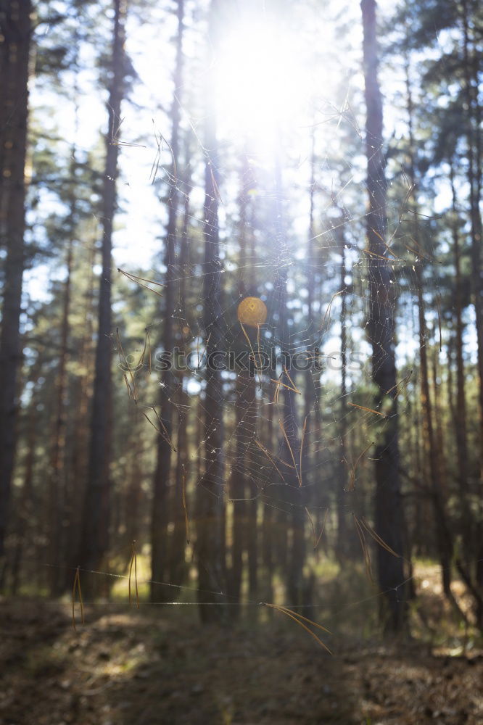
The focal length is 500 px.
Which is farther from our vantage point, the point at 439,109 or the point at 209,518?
the point at 439,109

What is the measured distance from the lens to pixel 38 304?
19.5 metres

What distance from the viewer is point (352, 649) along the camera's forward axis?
529cm

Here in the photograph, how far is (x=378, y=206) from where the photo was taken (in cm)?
259

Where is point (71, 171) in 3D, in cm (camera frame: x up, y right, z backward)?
(428, -381, -1129)

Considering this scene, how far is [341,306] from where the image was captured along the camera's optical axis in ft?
7.88

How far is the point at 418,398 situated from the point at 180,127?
8.75 metres

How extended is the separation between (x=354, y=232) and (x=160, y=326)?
1085cm

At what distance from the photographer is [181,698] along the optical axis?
16.1ft

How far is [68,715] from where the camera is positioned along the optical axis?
15.2 ft

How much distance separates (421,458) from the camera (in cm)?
1582

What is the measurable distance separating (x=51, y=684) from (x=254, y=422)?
4589mm

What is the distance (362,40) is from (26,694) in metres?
6.61

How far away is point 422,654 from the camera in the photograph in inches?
189

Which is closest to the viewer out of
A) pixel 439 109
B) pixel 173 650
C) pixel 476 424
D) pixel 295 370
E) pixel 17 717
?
pixel 295 370

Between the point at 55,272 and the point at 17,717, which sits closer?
the point at 17,717

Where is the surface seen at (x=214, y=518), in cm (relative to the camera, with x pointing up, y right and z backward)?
(-231, -40, -749)

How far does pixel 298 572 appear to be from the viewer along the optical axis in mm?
11023

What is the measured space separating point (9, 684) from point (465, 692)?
4424 mm

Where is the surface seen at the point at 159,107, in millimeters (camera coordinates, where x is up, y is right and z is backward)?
(4531, -1450, -8961)

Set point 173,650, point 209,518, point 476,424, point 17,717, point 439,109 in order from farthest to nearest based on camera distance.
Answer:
1. point 476,424
2. point 439,109
3. point 209,518
4. point 173,650
5. point 17,717

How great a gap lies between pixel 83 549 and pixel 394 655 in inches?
273

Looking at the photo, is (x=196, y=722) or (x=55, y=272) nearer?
(x=196, y=722)
